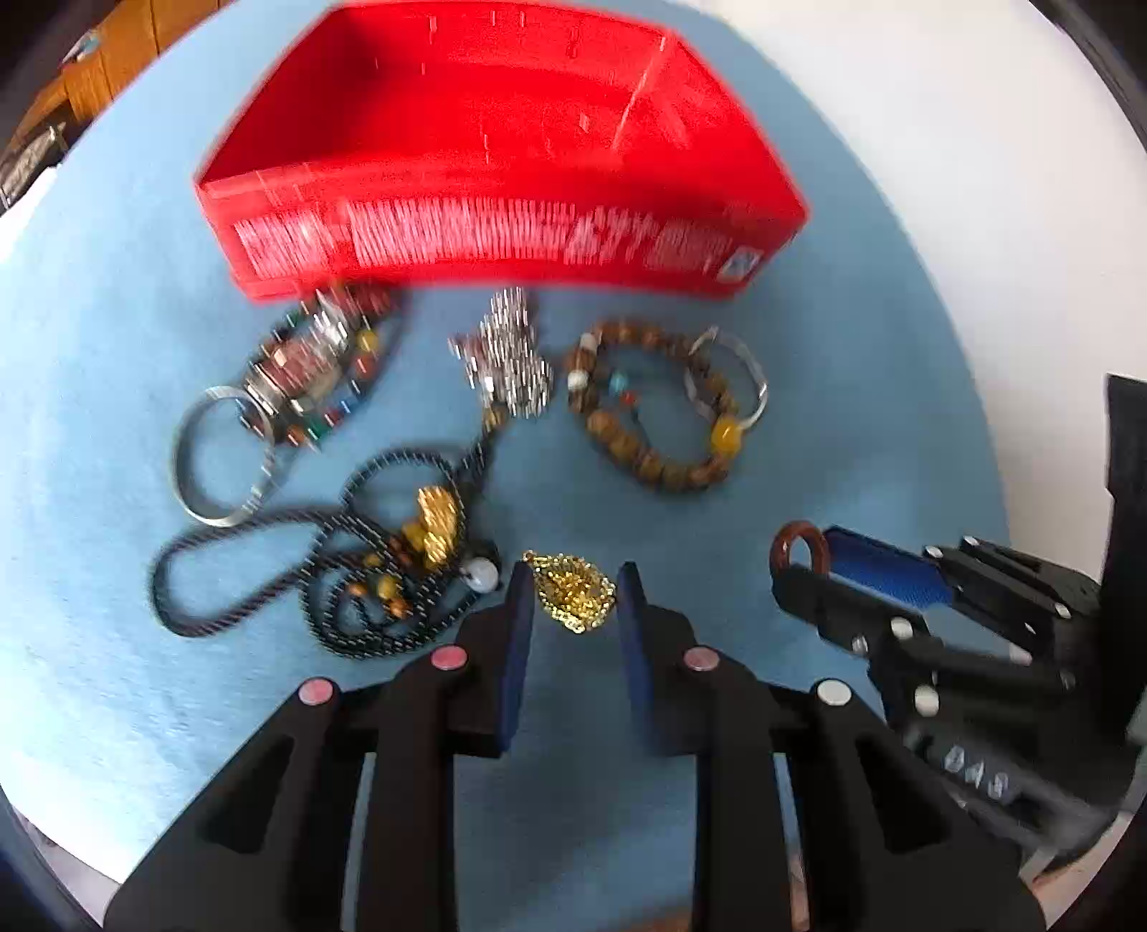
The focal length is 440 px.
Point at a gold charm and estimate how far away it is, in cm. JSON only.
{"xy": [575, 590], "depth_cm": 12.3}
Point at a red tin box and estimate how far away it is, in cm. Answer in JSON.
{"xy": [444, 140], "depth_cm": 19.6}
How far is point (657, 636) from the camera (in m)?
0.090
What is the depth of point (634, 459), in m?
0.175
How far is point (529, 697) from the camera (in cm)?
14.5
